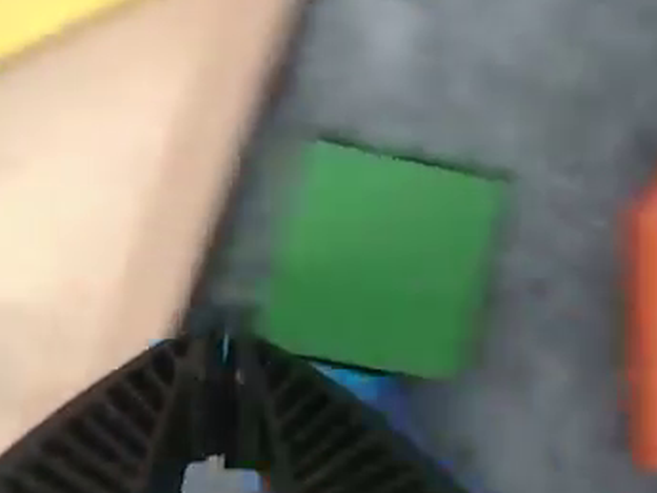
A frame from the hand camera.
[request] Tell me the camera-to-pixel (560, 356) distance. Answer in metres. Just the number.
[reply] 0.163
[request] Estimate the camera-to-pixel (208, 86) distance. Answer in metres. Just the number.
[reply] 0.136
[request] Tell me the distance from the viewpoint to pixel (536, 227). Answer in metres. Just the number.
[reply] 0.158
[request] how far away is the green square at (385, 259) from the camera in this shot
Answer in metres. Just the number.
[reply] 0.146
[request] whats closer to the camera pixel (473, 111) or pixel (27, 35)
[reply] pixel (27, 35)
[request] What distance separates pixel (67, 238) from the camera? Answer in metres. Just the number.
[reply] 0.138
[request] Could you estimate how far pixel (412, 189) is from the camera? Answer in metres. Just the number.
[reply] 0.145
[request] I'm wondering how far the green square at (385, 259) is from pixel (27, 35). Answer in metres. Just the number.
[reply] 0.068
